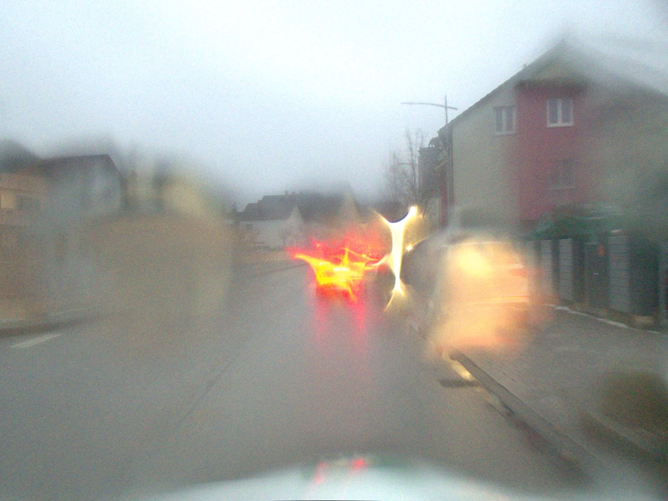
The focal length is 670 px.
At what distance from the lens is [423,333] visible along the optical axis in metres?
13.0

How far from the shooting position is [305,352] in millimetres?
10143

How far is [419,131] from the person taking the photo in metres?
25.2

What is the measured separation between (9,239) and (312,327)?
46.4m

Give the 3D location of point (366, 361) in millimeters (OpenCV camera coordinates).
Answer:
(461, 1496, 9506)

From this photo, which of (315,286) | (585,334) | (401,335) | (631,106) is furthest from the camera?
(315,286)

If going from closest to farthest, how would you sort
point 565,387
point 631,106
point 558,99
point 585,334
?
point 631,106 < point 565,387 < point 585,334 < point 558,99

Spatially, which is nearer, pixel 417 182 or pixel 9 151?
pixel 417 182

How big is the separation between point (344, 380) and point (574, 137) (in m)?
25.8

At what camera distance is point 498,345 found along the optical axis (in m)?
10.7

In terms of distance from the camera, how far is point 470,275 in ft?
42.8

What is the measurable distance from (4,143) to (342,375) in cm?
5324

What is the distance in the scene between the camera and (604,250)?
1365 cm

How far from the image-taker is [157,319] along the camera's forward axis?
14.4 meters

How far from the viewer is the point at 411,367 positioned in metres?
9.06

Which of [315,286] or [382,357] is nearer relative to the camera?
[382,357]

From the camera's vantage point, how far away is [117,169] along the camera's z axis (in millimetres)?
67512

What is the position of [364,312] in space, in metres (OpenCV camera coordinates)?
(1.01, 1.99, 22.65)

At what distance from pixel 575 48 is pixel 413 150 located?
1969cm

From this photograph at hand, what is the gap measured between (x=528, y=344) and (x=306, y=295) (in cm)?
1252

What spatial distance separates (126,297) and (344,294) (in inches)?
309

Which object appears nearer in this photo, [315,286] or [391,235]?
[315,286]

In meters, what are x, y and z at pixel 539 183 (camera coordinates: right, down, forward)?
(9.51, -2.97, 31.33)
